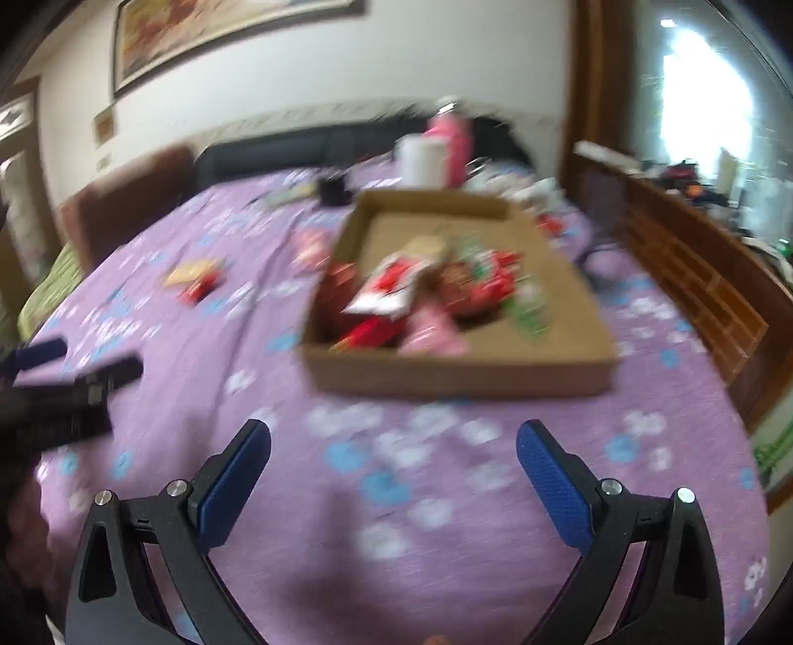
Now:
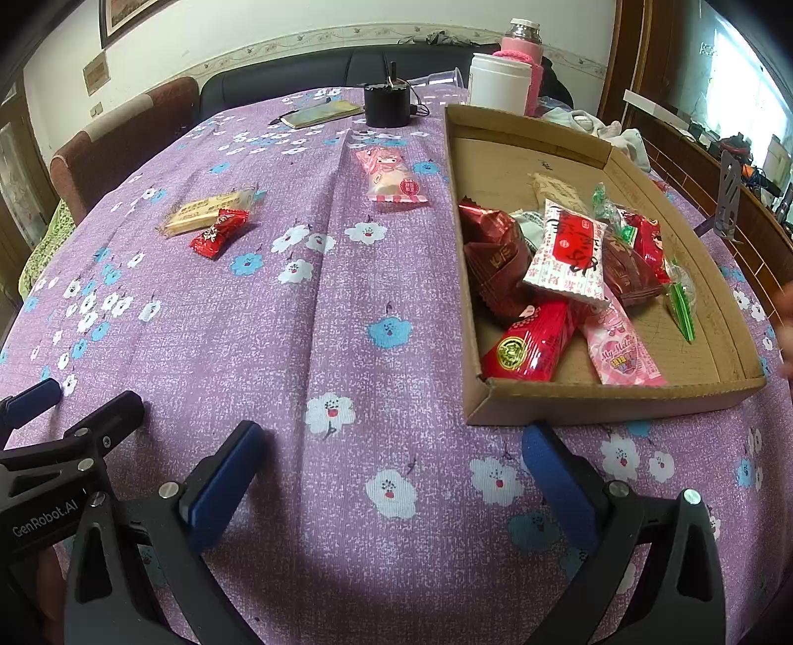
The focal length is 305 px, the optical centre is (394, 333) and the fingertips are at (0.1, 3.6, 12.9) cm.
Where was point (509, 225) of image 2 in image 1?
[354, 274]
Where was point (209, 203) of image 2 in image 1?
[195, 267]
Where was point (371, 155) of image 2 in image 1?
[304, 233]
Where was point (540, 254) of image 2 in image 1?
[365, 287]
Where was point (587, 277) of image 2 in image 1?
[392, 298]
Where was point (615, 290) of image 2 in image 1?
[441, 306]
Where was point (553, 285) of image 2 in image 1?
[368, 304]
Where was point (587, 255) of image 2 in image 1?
[397, 284]
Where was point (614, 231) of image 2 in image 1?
[471, 267]
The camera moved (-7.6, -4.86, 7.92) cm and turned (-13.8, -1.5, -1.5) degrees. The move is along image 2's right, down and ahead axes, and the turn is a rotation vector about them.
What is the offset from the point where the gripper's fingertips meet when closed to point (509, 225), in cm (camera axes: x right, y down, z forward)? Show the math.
Match in image 1: (354, 274)
Lens distortion: too large to triangulate
Depth ≈ 12.3 cm
Right of the camera ≈ 5.2 cm
Down from the camera ≈ -4.8 cm
Offset = (right, down, depth) - fingertips = (5.2, -4.8, 12.3) - (0.1, 3.6, 12.9) = (5.1, -8.4, -0.6) cm
Is that point where the fingertips would close? no
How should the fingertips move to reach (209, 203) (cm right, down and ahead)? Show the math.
Match in image 1: (195, 267)
Lens distortion: too large to triangulate
Depth ≈ 20.3 cm
Right of the camera ≈ -15.3 cm
Down from the camera ≈ -10.9 cm
Offset = (right, down, depth) - fingertips = (-15.3, -10.9, 20.3) - (0.1, 3.6, 12.9) = (-15.4, -14.5, 7.4) cm
Is that point where the fingertips would close? no
